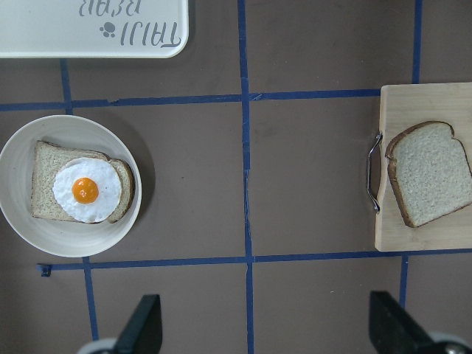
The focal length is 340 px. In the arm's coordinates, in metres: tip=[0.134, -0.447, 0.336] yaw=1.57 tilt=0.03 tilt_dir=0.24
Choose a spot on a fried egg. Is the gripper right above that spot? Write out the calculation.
Fried egg: pixel (87, 184)
Spot straight below the gripper: (245, 189)
Gap right in the image ≈ -0.215 m
Gap up in the image ≈ 0.016 m
Image right, in the arm's axes = (cos(yaw), sin(yaw)) = (cos(1.57), sin(1.57)) = (0.001, 1.000)
Image up, in the arm's axes = (-sin(yaw), cos(yaw)) = (-1.000, 0.001)
Move = gap right × image right + gap up × image up = -0.215 × (0.001, 1.000) + 0.016 × (-1.000, 0.001) = (-0.016, -0.215) m
Goal = tip + move = (0.134, -0.447) + (-0.016, -0.215) = (0.118, -0.662) m
Distance to move = √((-0.016)² + (-0.215)²) = 0.216 m
Lined up (within 0.02 m)? 0.216 ≥ 0.02, so no
